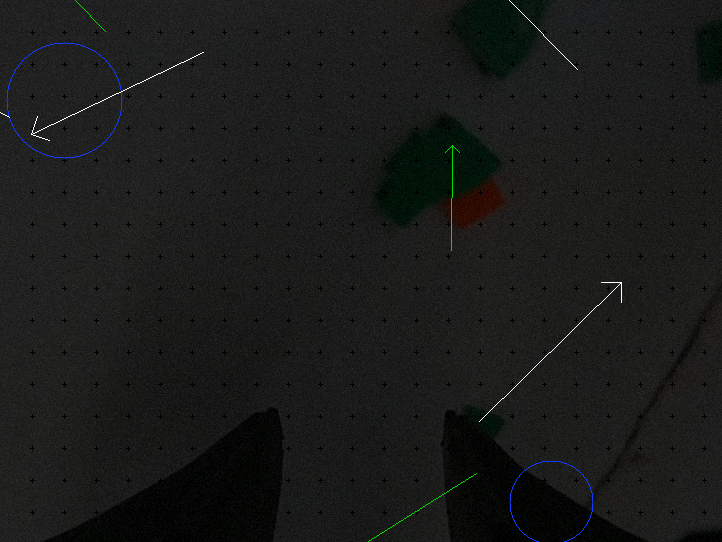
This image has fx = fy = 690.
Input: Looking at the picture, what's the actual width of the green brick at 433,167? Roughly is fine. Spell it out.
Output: twenty millimetres
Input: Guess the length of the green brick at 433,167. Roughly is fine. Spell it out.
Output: thirty-three millimetres
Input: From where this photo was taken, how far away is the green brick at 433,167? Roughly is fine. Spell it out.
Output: one hundred eighty-seven millimetres
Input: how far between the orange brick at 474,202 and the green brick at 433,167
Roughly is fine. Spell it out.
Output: nineteen millimetres
